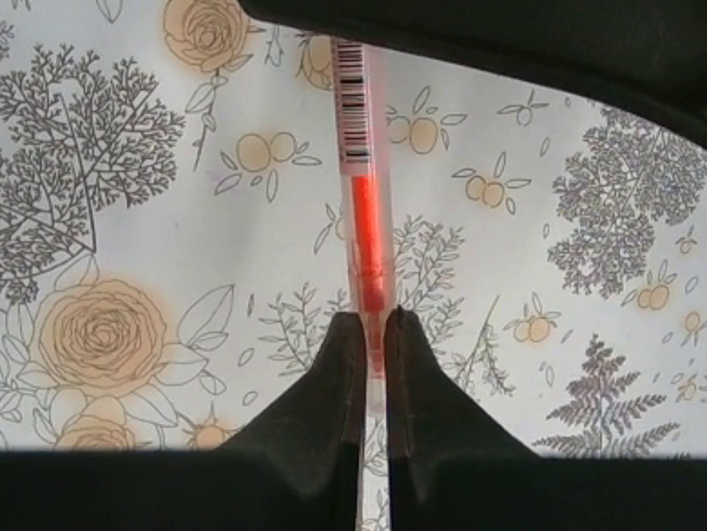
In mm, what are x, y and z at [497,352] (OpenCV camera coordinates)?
(58, 35, 285)

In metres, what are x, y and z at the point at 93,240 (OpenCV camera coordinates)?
(-0.082, -0.008, 0.229)

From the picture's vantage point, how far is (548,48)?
111mm

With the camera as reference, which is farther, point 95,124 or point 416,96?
point 416,96

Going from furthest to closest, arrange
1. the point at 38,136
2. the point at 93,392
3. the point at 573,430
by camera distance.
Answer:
the point at 573,430
the point at 93,392
the point at 38,136

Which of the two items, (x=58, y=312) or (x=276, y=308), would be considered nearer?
(x=58, y=312)

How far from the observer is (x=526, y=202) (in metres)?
0.273

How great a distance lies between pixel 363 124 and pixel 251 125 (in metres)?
0.108

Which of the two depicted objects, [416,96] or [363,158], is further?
[416,96]

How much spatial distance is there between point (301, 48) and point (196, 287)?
87 millimetres

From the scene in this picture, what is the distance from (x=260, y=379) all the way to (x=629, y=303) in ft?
0.521

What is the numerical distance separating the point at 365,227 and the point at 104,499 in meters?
0.111

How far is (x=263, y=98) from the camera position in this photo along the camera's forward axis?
235 mm

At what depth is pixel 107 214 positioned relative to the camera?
0.750ft

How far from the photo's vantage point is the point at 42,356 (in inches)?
9.18

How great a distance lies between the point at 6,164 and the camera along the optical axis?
0.711ft

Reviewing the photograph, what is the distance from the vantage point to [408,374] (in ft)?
0.346

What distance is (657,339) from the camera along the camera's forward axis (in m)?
0.309

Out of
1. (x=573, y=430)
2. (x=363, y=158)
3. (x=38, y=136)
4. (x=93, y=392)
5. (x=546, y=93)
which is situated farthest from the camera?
(x=573, y=430)

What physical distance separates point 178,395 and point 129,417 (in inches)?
0.68

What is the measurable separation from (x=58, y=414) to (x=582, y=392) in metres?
0.205

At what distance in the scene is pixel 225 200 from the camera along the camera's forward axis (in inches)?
9.40

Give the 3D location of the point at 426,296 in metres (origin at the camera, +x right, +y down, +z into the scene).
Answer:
(0.028, 0.011, 0.270)
